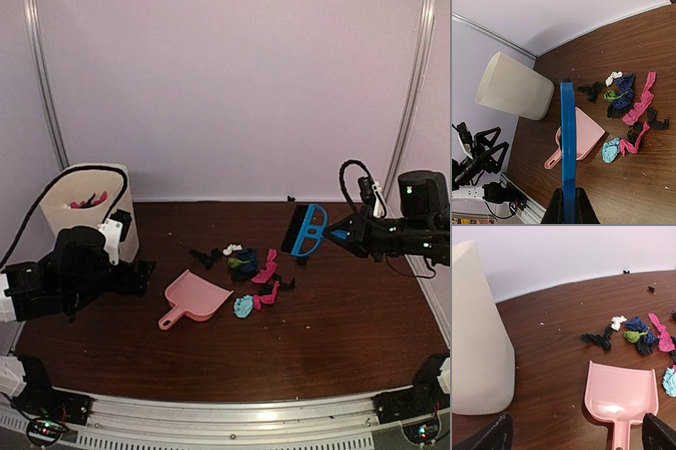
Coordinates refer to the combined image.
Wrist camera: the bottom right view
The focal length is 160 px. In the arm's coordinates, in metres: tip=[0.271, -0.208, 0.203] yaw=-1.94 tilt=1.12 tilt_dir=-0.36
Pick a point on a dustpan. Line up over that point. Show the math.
Dustpan: pixel (621, 391)
Spot straight below the gripper: (579, 441)
Gap right in the image ≈ 0.085 m
Gap up in the image ≈ 0.096 m
Image right, in the arm's axes = (cos(yaw), sin(yaw)) = (cos(-1.94), sin(-1.94)) = (-0.361, -0.933)
Image up, in the arm's axes = (-sin(yaw), cos(yaw)) = (0.933, -0.361)
Move = gap right * image right + gap up * image up = 0.085 * (-0.361, -0.933) + 0.096 * (0.933, -0.361) = (0.059, -0.114) m
New position = tip + move = (0.271, -0.208) + (0.059, -0.114) = (0.330, -0.322) m
Distance to move = sqrt(0.059^2 + (-0.114)^2) = 0.128 m
Lined up before the move (within 0.02 m)? 0.128 >= 0.02, so no
